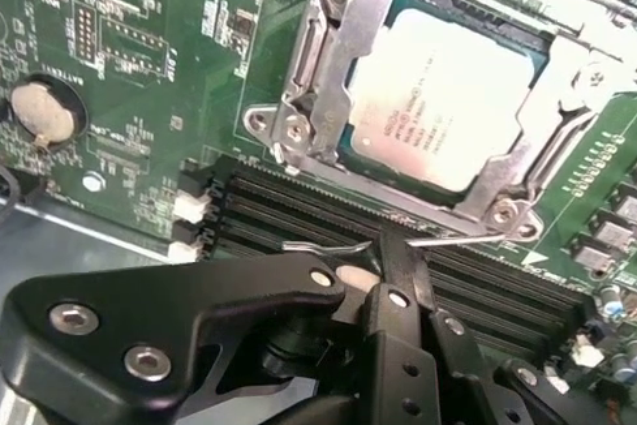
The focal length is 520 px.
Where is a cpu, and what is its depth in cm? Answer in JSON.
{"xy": [444, 98], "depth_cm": 14.2}
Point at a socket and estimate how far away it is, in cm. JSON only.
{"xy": [318, 72], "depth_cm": 14.4}
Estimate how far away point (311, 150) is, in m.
0.16
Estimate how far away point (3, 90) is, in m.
0.17
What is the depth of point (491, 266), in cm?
18.6
